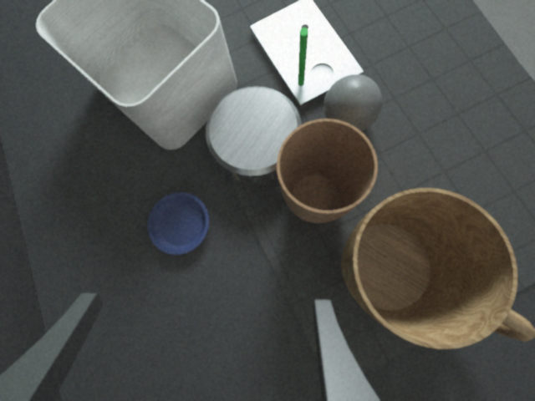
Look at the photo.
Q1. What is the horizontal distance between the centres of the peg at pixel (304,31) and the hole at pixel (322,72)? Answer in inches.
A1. About 0.9 inches.

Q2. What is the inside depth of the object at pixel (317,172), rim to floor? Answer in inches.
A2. About 3.5 inches.

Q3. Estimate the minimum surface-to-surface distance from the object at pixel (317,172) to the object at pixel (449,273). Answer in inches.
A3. About 0.3 inches.

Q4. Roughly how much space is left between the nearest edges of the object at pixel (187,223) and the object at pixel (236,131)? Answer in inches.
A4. About 1.4 inches.

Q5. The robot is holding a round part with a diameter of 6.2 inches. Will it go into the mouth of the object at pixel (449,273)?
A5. No.

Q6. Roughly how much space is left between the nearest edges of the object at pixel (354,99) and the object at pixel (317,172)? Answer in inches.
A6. About 1.3 inches.

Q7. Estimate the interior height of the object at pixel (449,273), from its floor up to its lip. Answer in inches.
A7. About 3.4 inches.

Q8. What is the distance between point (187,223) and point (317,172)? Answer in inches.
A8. About 5.1 inches.

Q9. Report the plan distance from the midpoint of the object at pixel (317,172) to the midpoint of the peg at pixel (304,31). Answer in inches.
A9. About 4.5 inches.

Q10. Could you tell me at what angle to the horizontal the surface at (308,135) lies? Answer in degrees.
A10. About 89 deg.

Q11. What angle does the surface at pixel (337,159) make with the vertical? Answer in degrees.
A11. About 6 deg.

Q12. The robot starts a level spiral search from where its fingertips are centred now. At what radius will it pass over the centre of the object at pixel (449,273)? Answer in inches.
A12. About 4.4 inches.

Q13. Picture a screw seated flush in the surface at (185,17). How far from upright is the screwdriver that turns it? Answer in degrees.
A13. About 90 deg.

